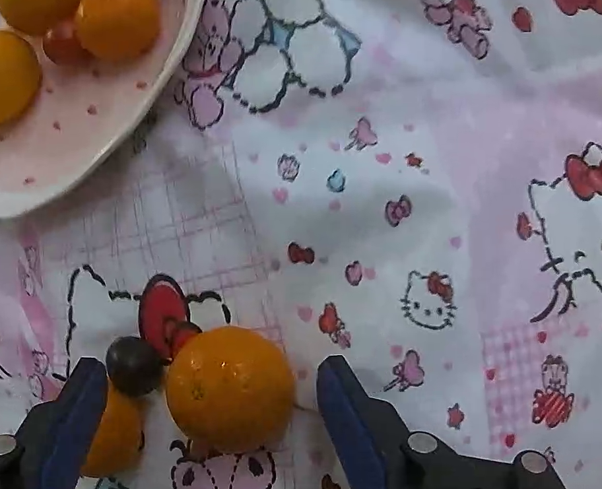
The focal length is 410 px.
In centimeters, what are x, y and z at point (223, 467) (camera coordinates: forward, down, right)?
(13.6, 8.4, -2.6)

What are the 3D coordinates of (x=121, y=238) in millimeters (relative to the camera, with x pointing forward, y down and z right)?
(162, -3, -76)

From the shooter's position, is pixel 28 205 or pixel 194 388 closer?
pixel 194 388

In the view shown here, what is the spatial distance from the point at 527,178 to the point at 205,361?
126 mm

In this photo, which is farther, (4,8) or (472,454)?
(4,8)

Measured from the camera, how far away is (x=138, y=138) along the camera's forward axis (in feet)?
0.535

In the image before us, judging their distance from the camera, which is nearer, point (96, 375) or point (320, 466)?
point (96, 375)

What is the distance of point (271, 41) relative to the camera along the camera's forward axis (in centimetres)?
14.9

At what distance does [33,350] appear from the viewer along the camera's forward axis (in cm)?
17.0

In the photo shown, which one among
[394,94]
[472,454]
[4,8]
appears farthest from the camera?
[4,8]

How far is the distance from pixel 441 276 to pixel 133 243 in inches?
4.73

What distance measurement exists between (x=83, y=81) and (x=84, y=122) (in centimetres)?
2.8

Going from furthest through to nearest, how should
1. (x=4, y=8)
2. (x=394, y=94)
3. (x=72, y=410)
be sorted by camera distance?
(x=4, y=8) → (x=394, y=94) → (x=72, y=410)

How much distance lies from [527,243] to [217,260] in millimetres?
111

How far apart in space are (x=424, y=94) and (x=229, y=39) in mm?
83

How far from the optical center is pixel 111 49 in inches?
6.36

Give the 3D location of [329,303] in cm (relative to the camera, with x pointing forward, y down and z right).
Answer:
(13.5, 1.9, 1.0)

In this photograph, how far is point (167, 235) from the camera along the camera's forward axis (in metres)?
0.155

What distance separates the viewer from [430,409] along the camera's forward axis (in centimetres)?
11.4

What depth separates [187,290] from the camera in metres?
0.152

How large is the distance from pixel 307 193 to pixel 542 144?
0.090 meters

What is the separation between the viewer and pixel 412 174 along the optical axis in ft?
0.429

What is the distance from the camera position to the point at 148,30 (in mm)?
162
